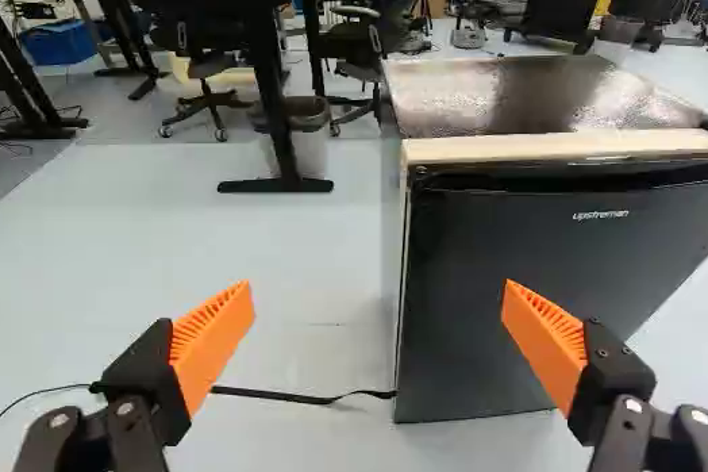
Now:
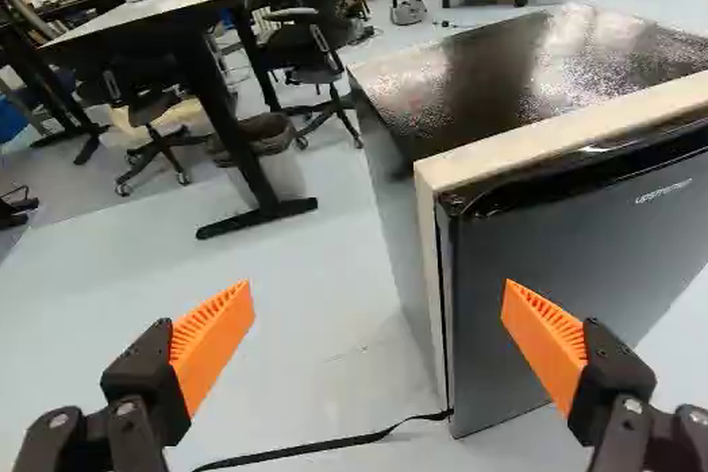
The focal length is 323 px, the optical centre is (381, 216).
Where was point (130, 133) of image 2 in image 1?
[185, 83]
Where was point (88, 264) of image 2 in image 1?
[117, 187]
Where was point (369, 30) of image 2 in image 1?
[427, 45]
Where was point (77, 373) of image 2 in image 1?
[81, 277]
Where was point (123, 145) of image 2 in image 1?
[176, 93]
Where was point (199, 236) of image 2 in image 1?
[219, 189]
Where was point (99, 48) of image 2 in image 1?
[179, 0]
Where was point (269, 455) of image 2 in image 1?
[226, 390]
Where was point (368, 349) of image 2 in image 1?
[340, 325]
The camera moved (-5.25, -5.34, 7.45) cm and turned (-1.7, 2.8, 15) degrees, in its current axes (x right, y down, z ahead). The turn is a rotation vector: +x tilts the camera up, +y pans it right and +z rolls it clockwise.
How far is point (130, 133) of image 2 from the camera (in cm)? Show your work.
In image 1: (185, 83)
Lens distortion: small
Without the rotation = (185, 83) rotated by (1.7, -2.8, -15) degrees = (130, 127)
Disparity in y = 127 - 133 = -6 px, too small to triangulate
Estimated depth ≈ 245.4 cm
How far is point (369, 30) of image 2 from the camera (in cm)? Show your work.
In image 1: (427, 45)
Lens distortion: small
Without the rotation = (427, 45) rotated by (1.7, -2.8, -15) degrees = (364, 29)
Disparity in x = 364 - 369 = -5 px, too small to triangulate
Estimated depth ≈ 343.7 cm
